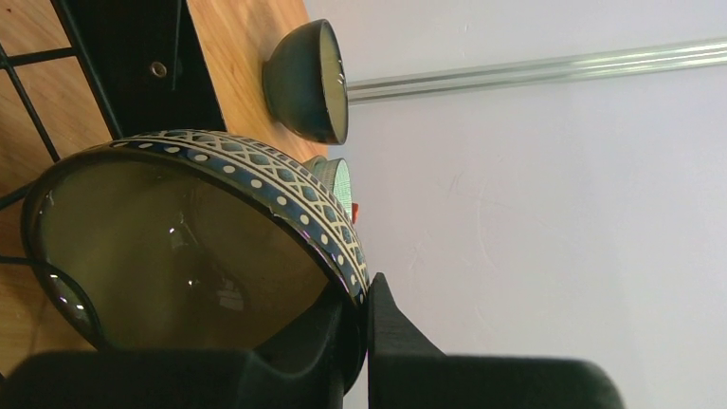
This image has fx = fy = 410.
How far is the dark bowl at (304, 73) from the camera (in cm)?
37.7
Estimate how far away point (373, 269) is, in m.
0.630
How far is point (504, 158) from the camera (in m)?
0.665
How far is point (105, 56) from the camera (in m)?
0.143
